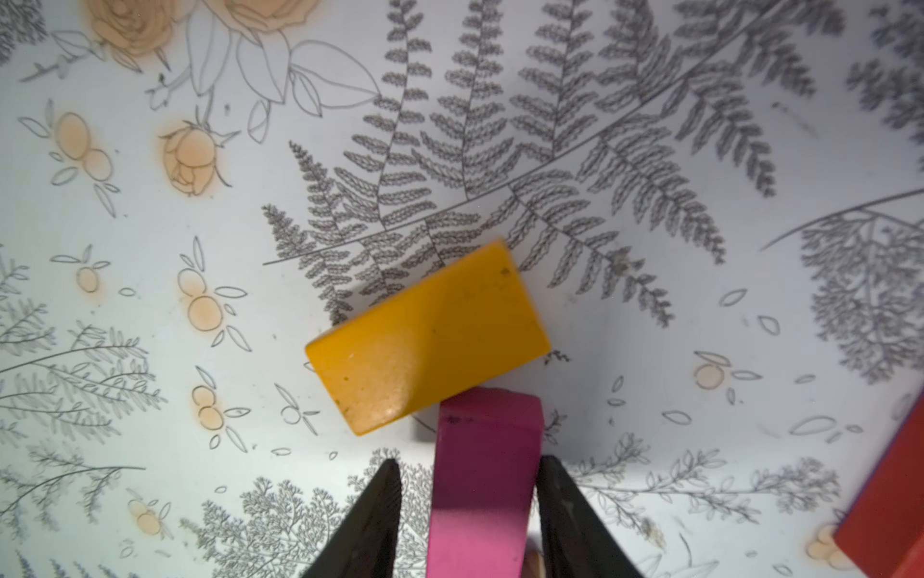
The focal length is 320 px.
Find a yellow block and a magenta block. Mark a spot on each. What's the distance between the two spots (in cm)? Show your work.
Yellow block: pixel (457, 330), depth ≈ 8.2 cm
Magenta block: pixel (492, 426), depth ≈ 8.6 cm
Offset in the image plane ≈ 2.6 cm
Depth offset = 8.6 - 8.2 = 0.4 cm
Total distance = sqrt(offset in the image plane^2 + depth offset^2) = sqrt(2.6^2 + 0.4^2) = 2.6 cm
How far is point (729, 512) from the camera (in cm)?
10.0
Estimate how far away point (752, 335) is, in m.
0.09
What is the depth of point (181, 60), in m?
0.09
